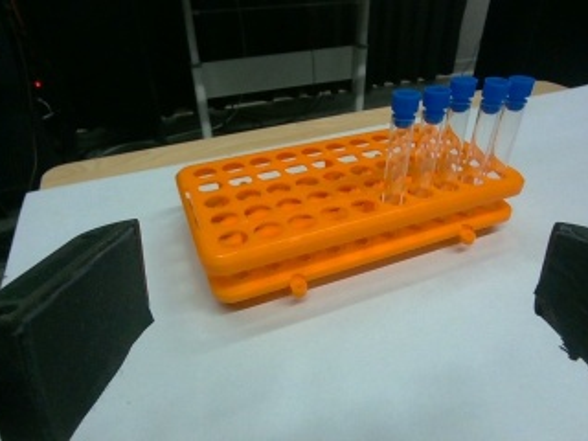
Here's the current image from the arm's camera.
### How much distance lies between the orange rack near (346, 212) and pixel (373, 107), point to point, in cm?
213.6 cm.

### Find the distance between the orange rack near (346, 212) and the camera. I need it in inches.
10.4 in.

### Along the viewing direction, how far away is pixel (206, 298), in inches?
10.6 in.

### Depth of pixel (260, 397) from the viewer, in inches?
8.3 in.

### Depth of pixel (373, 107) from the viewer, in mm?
2260 mm.

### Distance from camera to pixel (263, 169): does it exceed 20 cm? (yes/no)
Yes.

